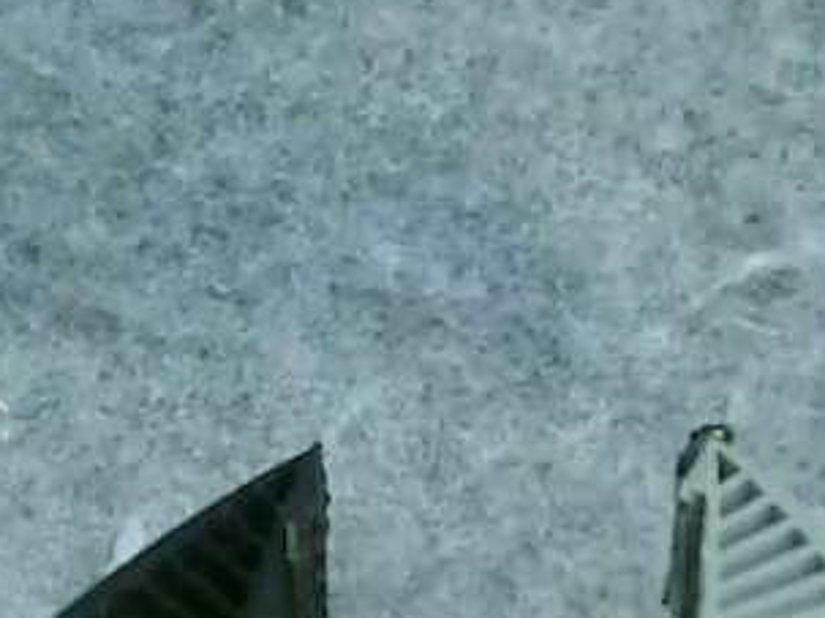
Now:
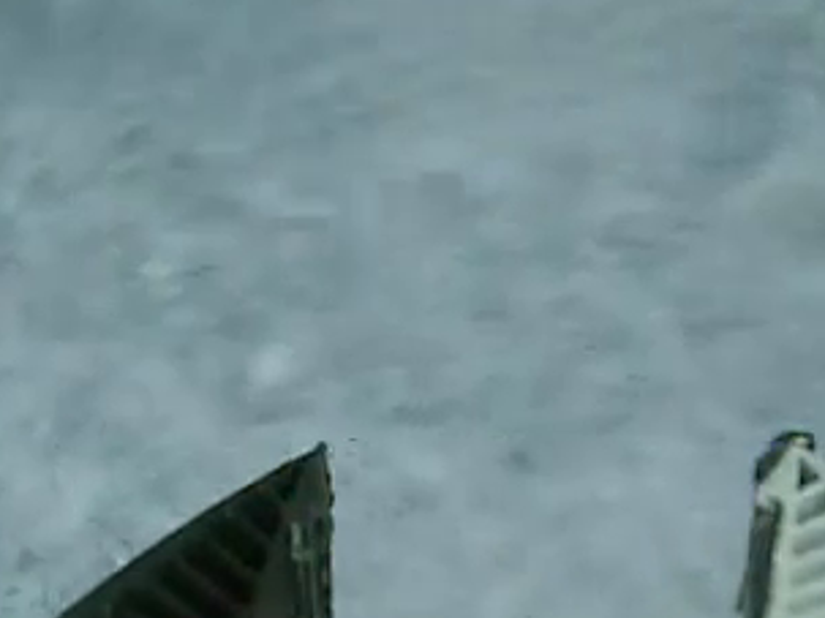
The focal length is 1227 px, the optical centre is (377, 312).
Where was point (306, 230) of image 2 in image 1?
[196, 356]
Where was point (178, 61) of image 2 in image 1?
[30, 127]
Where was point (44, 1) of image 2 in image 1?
out of view
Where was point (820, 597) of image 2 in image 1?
on the gripper
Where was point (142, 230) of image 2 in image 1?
out of view
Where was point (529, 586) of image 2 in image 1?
out of view
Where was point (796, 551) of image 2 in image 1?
on the gripper
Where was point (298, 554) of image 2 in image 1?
on the gripper
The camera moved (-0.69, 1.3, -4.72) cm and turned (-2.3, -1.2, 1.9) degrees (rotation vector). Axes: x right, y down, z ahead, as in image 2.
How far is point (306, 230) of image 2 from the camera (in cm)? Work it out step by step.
In image 1: (196, 356)
Lens distortion: small
Without the rotation = (196, 356) rotated by (2.3, 1.2, -1.9) degrees = (223, 312)
Shift in x = 223 - 306 = -83 px
Pixels from centre = 223 - 377 = -154 px
Depth = (focal length × move right - pixels from centre × move ahead) / shift = (1227 × (-0.69) - (-154) × (-4.72)) / (-83) = (-846.63 - 726.88) / (-83) = -1573.51 / (-83) = 19.0 cm
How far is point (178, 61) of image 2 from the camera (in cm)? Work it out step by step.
In image 1: (30, 127)
Lens distortion: small
Without the rotation = (30, 127) rotated by (2.3, 1.2, -1.9) degrees = (49, 89)
Shift in x = 49 - 178 = -129 px
Pixels from centre = 49 - 377 = -328 px
Depth = (focal length × move right - pixels from centre × move ahead) / shift = (1227 × (-0.69) - (-328) × (-4.72)) / (-129) = (-846.63 - 1548.16) / (-129) = -2394.79 / (-129) = 18.6 cm
